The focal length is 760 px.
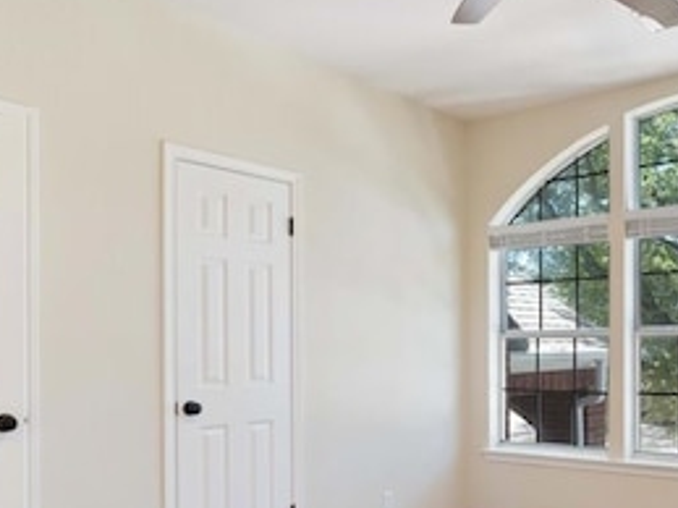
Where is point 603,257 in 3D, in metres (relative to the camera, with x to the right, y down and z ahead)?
(1.64, 0.01, 4.53)

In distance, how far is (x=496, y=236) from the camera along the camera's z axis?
5.06m

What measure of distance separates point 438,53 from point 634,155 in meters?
1.35

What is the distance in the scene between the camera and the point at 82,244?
350 centimetres

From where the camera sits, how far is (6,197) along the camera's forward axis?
3.32 metres

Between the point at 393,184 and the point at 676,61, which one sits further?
the point at 393,184

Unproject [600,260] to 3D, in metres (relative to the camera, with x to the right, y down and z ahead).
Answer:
(1.63, 0.03, 4.54)

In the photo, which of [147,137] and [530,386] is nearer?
[147,137]

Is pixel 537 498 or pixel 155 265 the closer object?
pixel 155 265

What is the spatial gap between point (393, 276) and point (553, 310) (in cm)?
107

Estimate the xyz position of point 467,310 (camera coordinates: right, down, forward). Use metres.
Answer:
(0.89, 0.38, 5.13)

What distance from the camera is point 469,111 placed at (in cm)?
509

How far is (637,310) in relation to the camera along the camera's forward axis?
14.2ft

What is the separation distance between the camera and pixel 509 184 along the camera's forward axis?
503cm

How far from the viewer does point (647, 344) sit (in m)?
4.27

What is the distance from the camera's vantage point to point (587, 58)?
13.2 feet

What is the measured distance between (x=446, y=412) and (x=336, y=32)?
7.92 ft

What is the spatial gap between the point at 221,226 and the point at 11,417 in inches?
49.5

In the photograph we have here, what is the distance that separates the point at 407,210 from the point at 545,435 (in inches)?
68.0

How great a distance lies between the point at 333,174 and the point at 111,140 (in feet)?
4.05

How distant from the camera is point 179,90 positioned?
12.7ft
